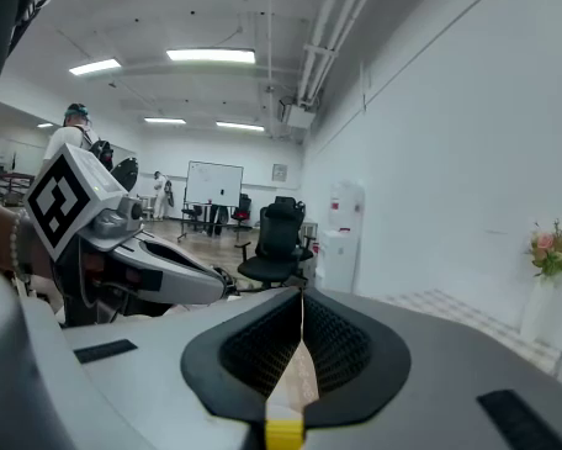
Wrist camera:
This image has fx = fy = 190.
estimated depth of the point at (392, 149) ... 111.4 cm
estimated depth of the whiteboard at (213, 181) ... 385.5 cm
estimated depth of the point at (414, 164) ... 89.6 cm
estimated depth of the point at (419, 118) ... 80.6 cm
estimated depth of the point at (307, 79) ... 198.9 cm
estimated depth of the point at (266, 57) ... 240.3 cm
